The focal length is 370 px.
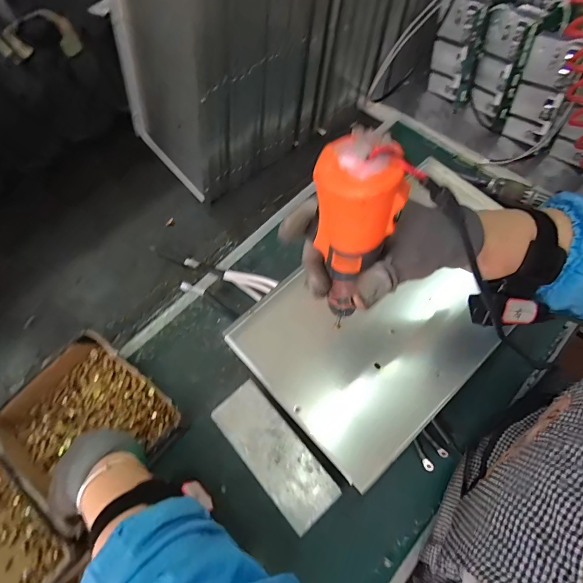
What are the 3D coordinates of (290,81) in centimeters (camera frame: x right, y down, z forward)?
(0.0, -36.0, 64.1)

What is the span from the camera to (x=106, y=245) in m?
0.69

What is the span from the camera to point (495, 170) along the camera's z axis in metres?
0.70

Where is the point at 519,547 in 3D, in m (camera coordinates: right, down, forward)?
(0.132, 0.148, 0.202)

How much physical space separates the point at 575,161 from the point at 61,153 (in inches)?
38.94

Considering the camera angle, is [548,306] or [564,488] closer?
[564,488]

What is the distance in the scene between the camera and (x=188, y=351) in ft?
1.93

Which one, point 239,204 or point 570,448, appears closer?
point 570,448

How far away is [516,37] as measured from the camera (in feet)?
2.07

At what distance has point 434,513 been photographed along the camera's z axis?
0.45 meters

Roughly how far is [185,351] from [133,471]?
23.2 centimetres

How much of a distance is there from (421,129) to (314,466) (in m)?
0.69

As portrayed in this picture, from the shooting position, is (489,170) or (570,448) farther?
(489,170)

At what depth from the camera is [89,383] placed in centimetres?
56.0

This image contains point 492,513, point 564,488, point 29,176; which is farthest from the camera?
point 29,176

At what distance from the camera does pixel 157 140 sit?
759 mm

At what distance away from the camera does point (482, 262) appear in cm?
31.2

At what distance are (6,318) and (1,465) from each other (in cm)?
30.0

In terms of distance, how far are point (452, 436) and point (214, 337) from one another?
0.38 m

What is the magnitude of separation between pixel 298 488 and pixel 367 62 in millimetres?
741

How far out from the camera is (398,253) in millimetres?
266

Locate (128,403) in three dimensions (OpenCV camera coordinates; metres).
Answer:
(-0.230, 0.160, 0.544)

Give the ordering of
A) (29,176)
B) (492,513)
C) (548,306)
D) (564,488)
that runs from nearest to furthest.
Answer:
(564,488) < (492,513) < (548,306) < (29,176)
